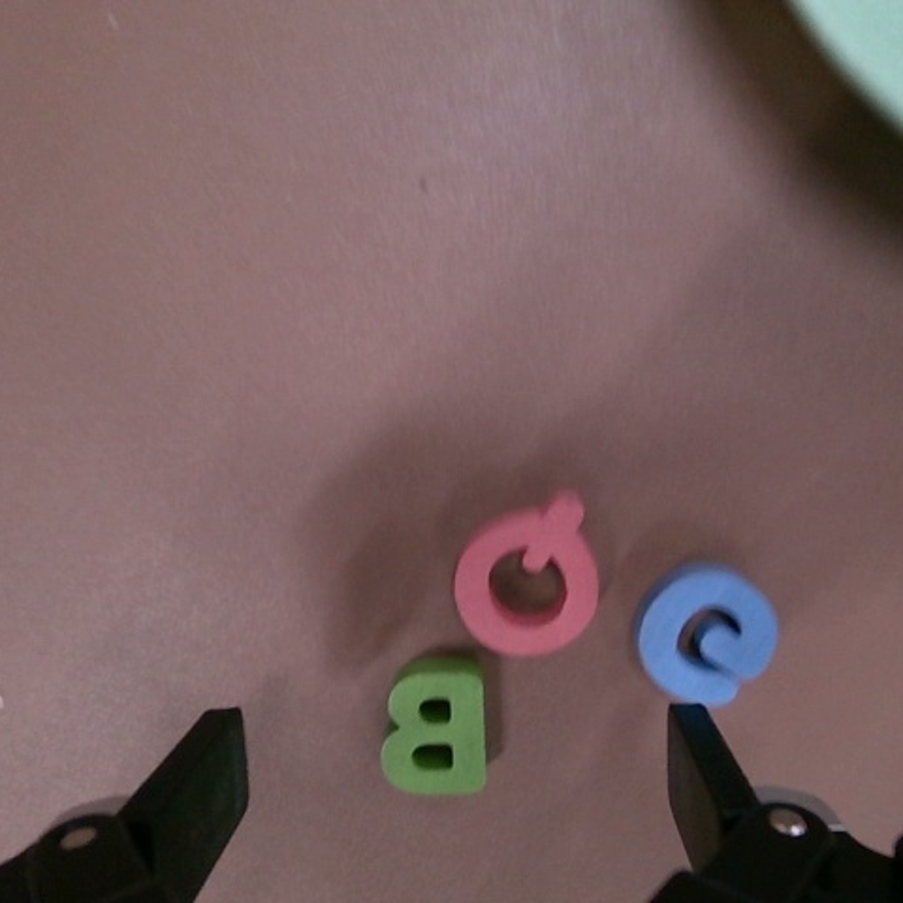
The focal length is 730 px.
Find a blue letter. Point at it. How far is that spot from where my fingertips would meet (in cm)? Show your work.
Where the fingertips would meet: at (456, 719), depth ≈ 16.4 cm
Blue letter: at (708, 634), depth ≈ 16.9 cm
Forward = object depth − fingertip depth = 16.9 − 16.4 = 0.5 cm
Right of the fingertips ≈ 5.8 cm
Down from the fingertips ≈ -1.8 cm
Straight-line distance = √(forward² + right² + down²) = √(0.5² + 5.8² + (-1.8)²) = 6.1 cm
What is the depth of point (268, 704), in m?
0.178
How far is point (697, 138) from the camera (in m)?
0.156
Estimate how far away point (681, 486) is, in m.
0.169
